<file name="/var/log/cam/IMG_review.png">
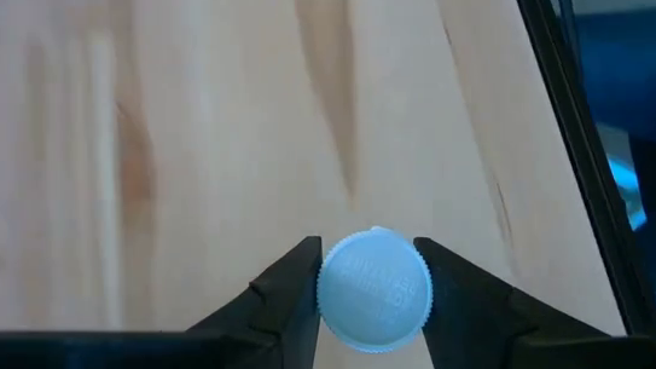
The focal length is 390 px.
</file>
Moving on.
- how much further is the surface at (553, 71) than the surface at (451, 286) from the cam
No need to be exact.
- 144 millimeters farther.
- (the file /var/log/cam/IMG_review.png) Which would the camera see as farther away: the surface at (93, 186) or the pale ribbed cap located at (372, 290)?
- The surface at (93, 186), by depth.
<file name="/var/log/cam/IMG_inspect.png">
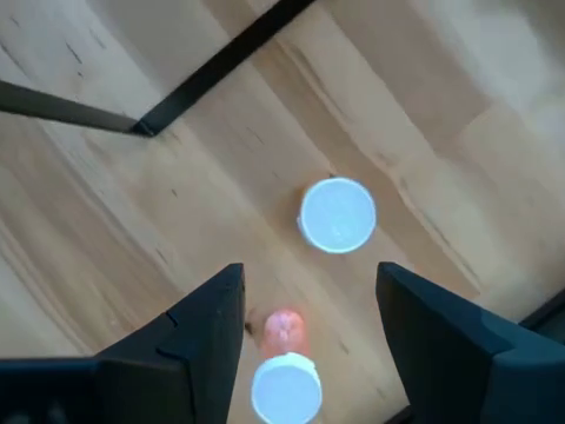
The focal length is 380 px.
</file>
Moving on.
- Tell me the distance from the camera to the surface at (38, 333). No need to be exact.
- Depth: 204 millimeters.
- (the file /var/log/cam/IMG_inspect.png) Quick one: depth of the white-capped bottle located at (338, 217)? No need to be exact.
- It's about 133 millimeters away.
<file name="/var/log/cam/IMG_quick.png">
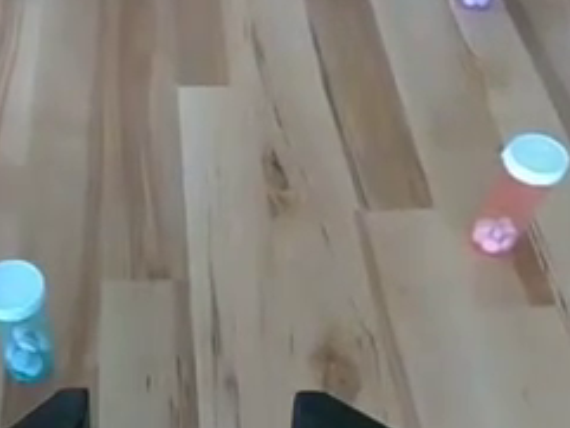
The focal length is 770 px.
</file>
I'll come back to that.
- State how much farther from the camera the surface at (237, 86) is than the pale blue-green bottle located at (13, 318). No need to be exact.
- Close to 192 millimeters.
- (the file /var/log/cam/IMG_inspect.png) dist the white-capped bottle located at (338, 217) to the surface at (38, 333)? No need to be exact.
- Straight line: 179 millimeters.
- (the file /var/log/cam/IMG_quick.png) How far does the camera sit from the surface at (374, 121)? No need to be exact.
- Maybe 472 millimeters.
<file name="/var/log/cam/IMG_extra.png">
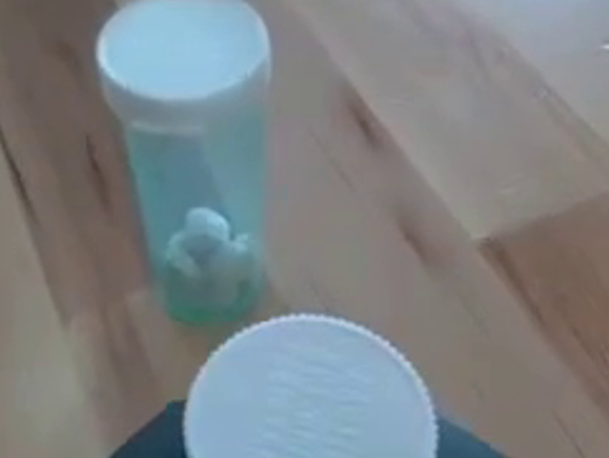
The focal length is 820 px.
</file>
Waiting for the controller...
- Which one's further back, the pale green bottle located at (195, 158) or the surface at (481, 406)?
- The surface at (481, 406), I'd say.
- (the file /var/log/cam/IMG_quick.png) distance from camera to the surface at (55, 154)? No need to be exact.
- Roughly 424 millimeters from the viewpoint.
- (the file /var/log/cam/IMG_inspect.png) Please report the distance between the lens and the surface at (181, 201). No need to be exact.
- It's roughly 196 millimeters from the lens.
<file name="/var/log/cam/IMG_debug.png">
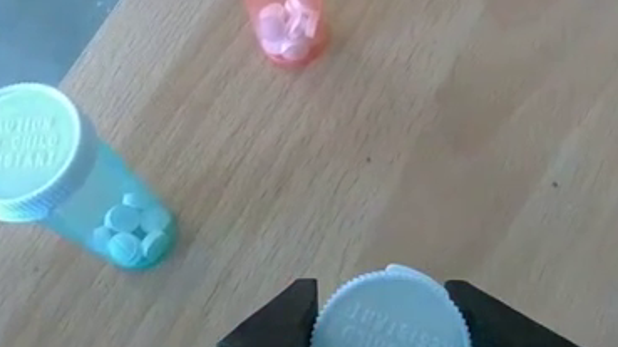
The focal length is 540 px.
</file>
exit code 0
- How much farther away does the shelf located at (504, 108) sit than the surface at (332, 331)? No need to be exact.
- That's about 81 millimeters.
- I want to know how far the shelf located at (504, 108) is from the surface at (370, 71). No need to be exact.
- 43 millimeters or so.
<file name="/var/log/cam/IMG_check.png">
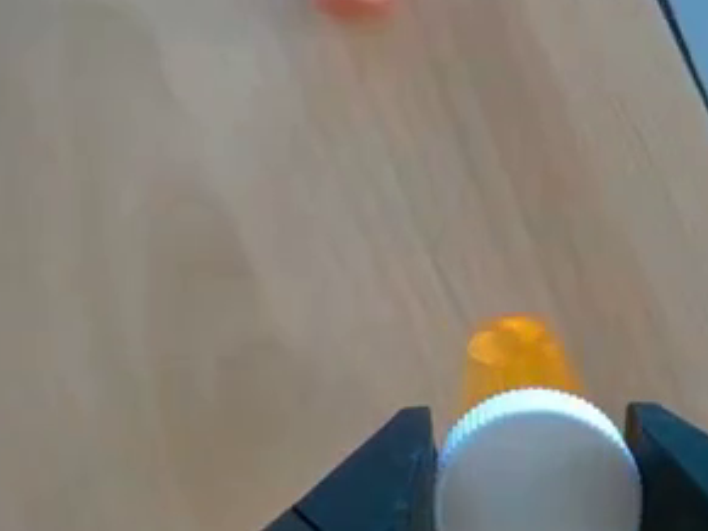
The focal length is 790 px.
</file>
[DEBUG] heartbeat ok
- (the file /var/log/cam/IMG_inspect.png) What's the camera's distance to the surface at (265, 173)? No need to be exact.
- Close to 194 millimeters.
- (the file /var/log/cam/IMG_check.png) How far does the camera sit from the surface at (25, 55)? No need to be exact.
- 195 millimeters, roughly.
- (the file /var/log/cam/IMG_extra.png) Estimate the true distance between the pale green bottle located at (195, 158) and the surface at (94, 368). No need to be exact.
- 55 millimeters or so.
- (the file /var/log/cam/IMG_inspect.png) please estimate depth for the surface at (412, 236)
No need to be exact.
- Around 198 millimeters.
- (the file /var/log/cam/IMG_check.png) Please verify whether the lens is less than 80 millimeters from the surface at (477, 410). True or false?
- false
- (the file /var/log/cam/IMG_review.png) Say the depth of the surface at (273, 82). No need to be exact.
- Maybe 204 millimeters.
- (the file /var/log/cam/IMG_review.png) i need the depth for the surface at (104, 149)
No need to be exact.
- It's about 185 millimeters away.
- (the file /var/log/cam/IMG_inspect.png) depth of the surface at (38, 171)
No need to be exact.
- The surface at (38, 171) sits about 194 millimeters away.
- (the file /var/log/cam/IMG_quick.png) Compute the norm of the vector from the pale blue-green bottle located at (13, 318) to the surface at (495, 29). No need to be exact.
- roughly 382 millimeters
